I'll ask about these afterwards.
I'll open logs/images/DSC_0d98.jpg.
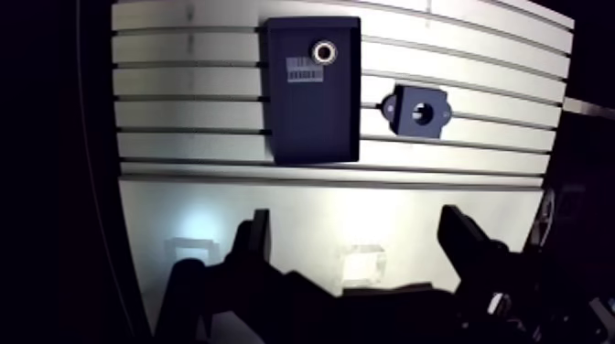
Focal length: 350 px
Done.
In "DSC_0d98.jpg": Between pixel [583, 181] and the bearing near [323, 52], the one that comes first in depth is the bearing near [323, 52].
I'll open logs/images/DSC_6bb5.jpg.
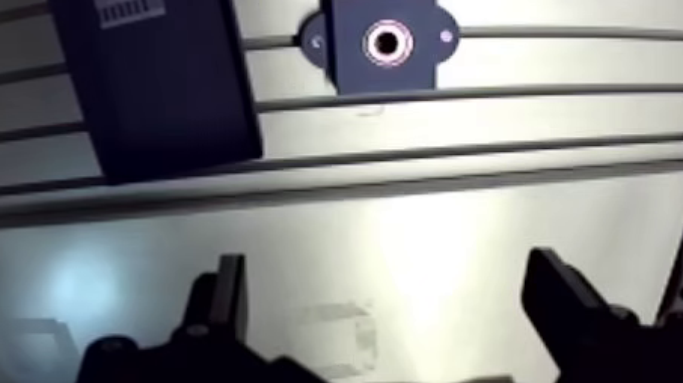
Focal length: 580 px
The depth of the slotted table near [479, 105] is 0.46 m.
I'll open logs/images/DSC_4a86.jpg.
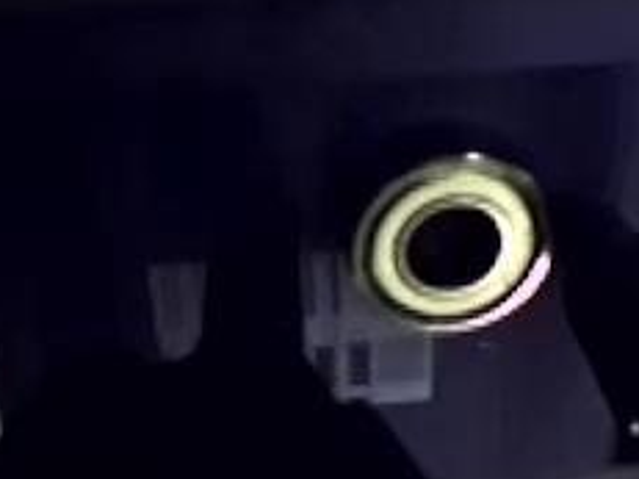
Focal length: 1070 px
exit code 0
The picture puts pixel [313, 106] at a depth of 0.17 m.
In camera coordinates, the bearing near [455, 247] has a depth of 0.18 m.
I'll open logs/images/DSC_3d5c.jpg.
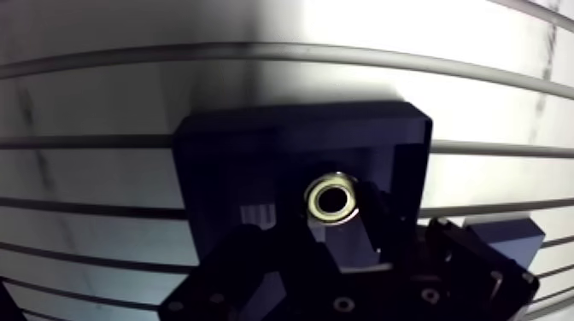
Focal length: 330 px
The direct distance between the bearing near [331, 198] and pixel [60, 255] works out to 0.22 m.
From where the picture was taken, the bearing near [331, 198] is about 0.18 m away.
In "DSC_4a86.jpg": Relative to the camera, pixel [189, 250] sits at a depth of 0.18 m.
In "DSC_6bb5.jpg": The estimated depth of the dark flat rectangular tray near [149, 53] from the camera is 0.40 m.
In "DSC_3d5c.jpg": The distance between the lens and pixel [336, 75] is 0.17 m.
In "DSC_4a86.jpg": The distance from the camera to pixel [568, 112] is 0.17 m.
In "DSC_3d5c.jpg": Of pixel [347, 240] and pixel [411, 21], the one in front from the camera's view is pixel [411, 21].
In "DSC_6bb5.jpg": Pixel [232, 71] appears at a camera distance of 0.42 m.
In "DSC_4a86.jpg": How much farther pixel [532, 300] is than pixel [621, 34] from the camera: 0.05 m.
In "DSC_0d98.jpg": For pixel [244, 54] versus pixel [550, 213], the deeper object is pixel [550, 213].
